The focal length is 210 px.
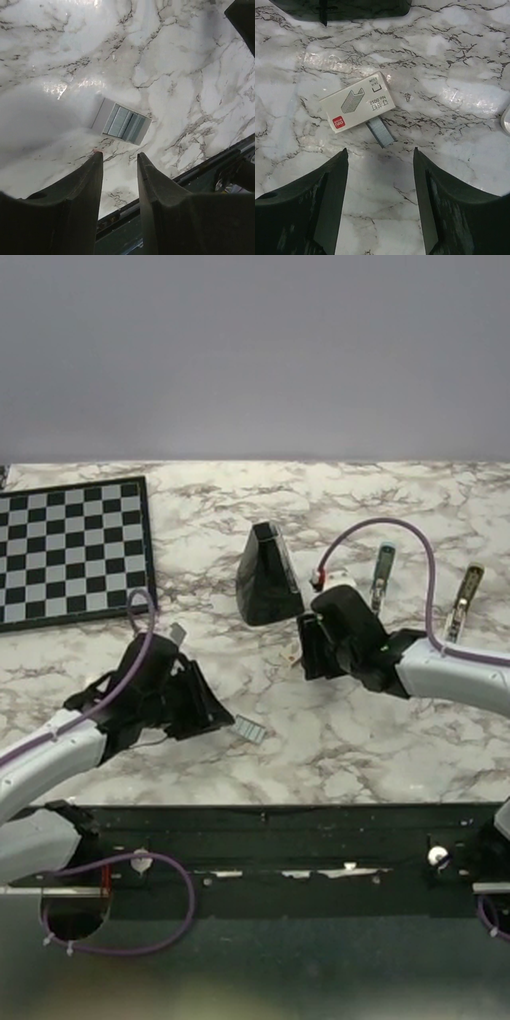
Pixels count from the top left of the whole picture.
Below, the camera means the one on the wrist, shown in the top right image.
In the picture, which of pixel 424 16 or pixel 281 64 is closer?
pixel 424 16

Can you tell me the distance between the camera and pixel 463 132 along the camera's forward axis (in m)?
0.169

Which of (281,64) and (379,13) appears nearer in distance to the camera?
(379,13)

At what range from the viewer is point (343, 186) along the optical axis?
0.131 metres

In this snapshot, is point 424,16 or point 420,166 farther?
point 424,16

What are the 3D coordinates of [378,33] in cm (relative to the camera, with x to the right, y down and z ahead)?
(-0.3, -7.6, 16.9)

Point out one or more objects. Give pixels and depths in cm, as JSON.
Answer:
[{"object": "white staple box", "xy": [357, 101], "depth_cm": 16.3}]

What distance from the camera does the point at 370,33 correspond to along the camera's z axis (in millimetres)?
170

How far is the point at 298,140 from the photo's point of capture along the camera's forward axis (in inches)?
7.49

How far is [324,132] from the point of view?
18.6 centimetres

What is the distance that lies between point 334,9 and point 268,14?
2.69 inches

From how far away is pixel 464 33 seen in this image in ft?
0.526

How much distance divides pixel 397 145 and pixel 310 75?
0.096m

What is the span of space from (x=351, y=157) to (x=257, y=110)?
0.318 feet

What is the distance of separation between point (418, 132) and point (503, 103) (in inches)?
2.81

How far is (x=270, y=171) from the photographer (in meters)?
0.198

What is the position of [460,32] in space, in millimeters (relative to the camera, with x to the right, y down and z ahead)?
(61, -75, 161)

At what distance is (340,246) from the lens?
198 millimetres
